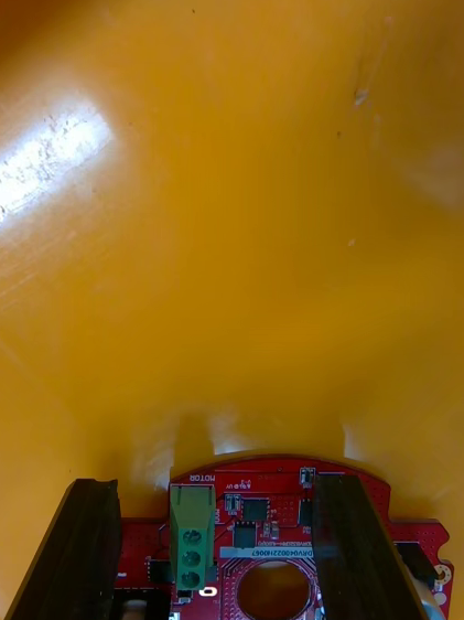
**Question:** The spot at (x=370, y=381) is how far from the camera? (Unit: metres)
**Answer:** Roughly 0.10 m.

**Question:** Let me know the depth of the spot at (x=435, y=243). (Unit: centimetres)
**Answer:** Depth: 9 cm.

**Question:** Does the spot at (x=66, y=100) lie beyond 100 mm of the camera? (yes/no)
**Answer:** No.

